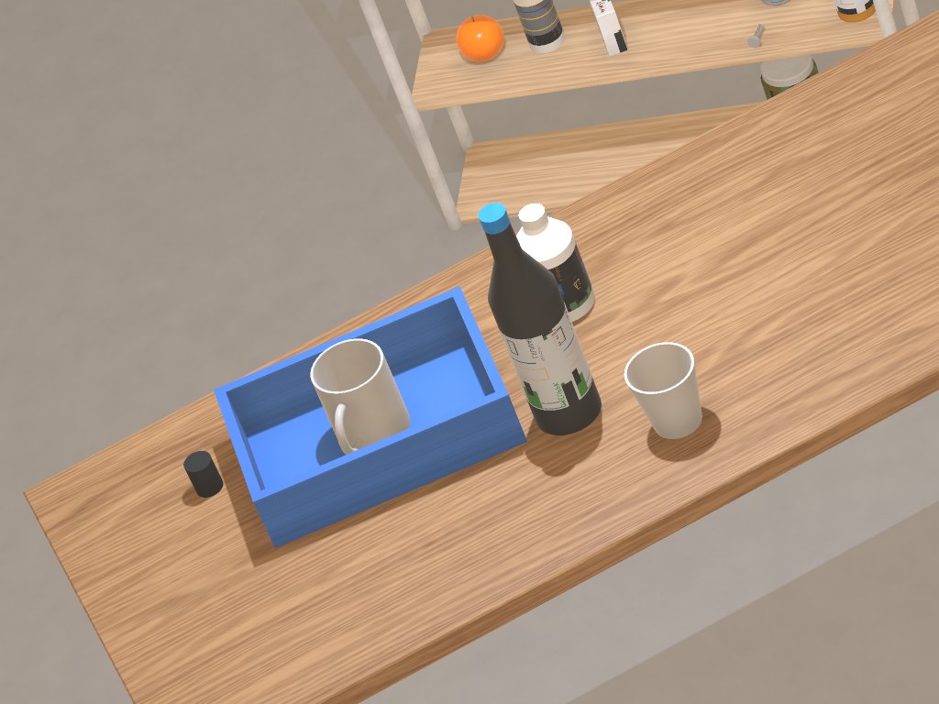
[INFO] depth reading for the cup at column 666, row 388 (feet): 13.4
[INFO] the spot at pixel column 73, row 46 or the bottle at column 557, row 257 in front: bottle at column 557, row 257
[INFO] true distance the cup at column 666, row 388 to the bottle at column 557, row 257 (feet): 0.7
[INFO] the cylinder at column 203, row 474 depth (feet): 13.8
[INFO] the spot at pixel column 811, row 143 depth value (feet): 14.3
[INFO] the spot at pixel column 73, row 46–the cylinder at column 203, row 474 distance (feet): 7.4
[INFO] nearer item, the spot at pixel column 261, row 148 vs the spot at pixel column 259, row 643: spot at pixel column 259, row 643
